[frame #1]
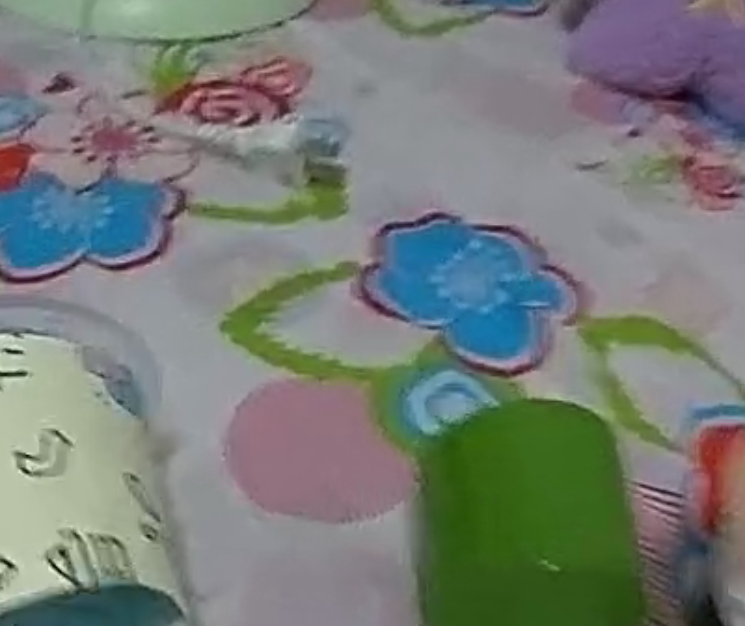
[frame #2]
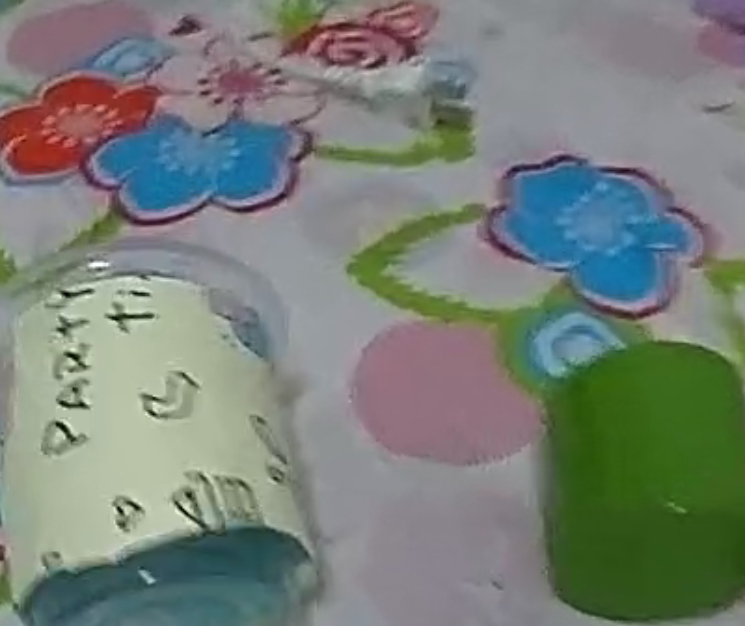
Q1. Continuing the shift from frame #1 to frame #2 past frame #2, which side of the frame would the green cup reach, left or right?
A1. right

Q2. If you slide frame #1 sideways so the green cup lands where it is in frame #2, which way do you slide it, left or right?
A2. right

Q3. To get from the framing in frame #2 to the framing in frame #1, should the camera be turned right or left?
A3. right

